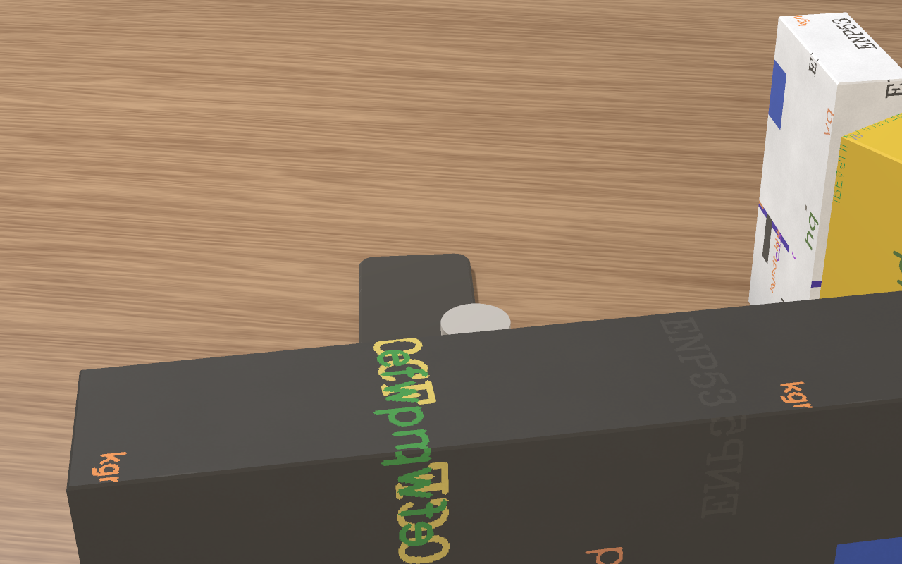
<question>The surface at (868, 280) nearer to the lens than the surface at (179, 133)? Answer yes or no.</question>
<answer>yes</answer>
<question>Which has the lower depth value, the surface at (855, 287) or the surface at (384, 283)?</question>
<answer>the surface at (855, 287)</answer>
<question>Depth reading at the surface at (63, 383), in inches?</question>
<answer>31.9 inches</answer>
<question>What's the range from the camera to the surface at (218, 70), in inches?</question>
<answer>46.6 inches</answer>
<question>What distance is there between the surface at (218, 70) and the surface at (625, 312), in inches?</question>
<answer>18.5 inches</answer>
<question>how far away is the surface at (625, 312) from the camera in this shot
In inches, please.</question>
<answer>34.0 inches</answer>
<question>Roughly how far is the surface at (868, 280) from the surface at (855, 287) in the actual scene, in inches?</question>
<answer>0.3 inches</answer>
